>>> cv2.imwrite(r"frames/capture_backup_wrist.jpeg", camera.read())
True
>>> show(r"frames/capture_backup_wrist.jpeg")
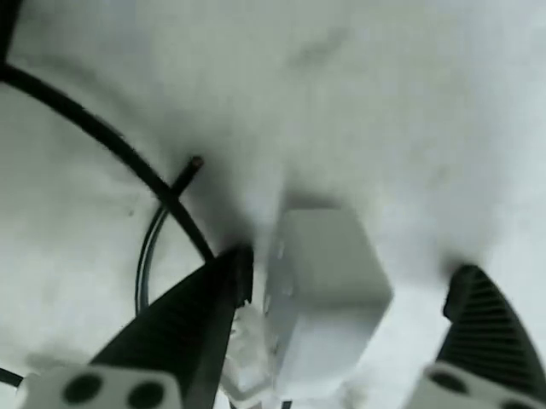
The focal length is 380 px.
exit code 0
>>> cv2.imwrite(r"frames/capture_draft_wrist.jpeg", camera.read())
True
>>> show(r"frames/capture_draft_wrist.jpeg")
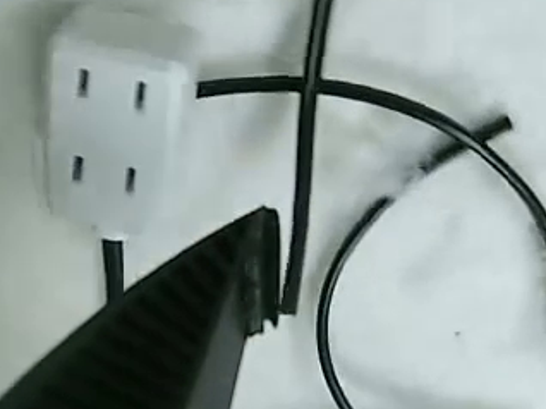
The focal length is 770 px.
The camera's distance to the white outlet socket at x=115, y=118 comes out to seventeen centimetres.
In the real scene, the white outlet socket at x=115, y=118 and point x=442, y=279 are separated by ten centimetres, point to point.
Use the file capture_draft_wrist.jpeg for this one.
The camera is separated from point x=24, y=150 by twenty centimetres.
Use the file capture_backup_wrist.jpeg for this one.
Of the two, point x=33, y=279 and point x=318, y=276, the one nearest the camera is point x=318, y=276.
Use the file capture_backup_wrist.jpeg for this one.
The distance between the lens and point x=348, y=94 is ten centimetres.
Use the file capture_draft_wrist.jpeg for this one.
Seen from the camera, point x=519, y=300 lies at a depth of twenty-one centimetres.
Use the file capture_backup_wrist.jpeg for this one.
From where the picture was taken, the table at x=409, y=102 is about ten centimetres away.
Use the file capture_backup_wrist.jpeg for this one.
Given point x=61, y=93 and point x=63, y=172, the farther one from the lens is point x=63, y=172.
